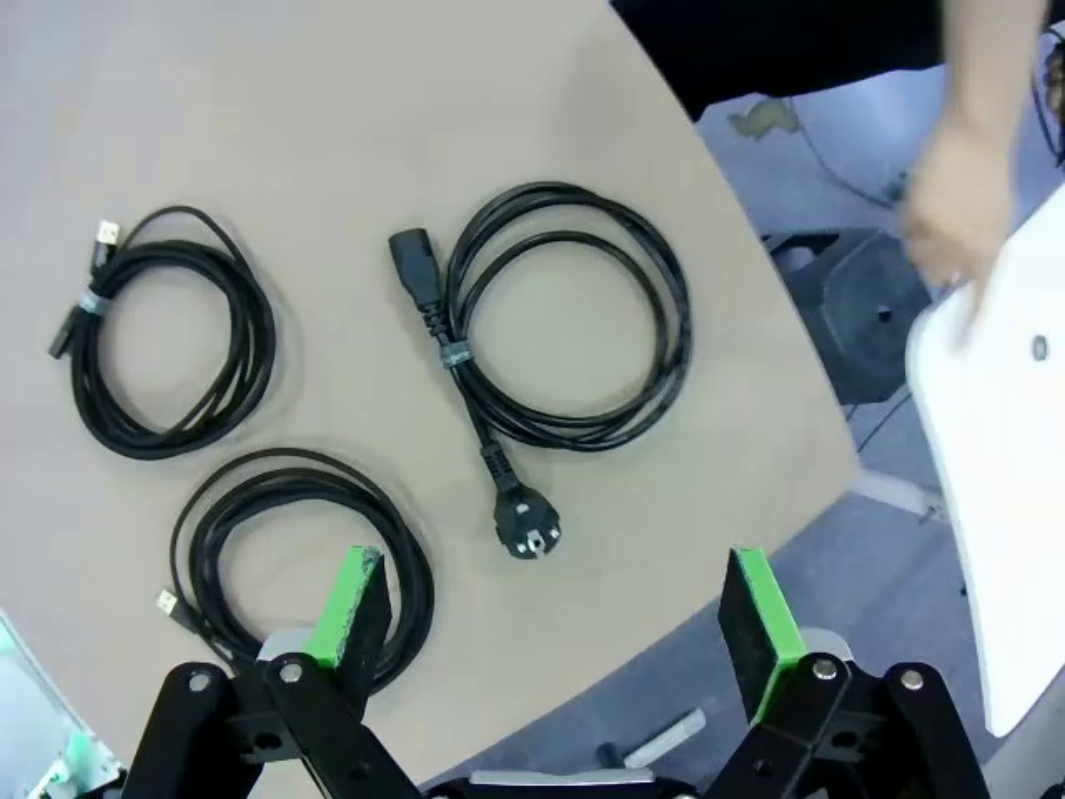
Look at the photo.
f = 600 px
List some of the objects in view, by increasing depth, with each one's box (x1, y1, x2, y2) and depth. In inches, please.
1. coiled black power cable: [50, 206, 276, 459], 12.4 in
2. coiled black power cable: [168, 448, 434, 691], 12.4 in
3. coiled black power cable: [389, 181, 692, 559], 12.8 in
4. white chair: [907, 188, 1065, 736], 17.6 in

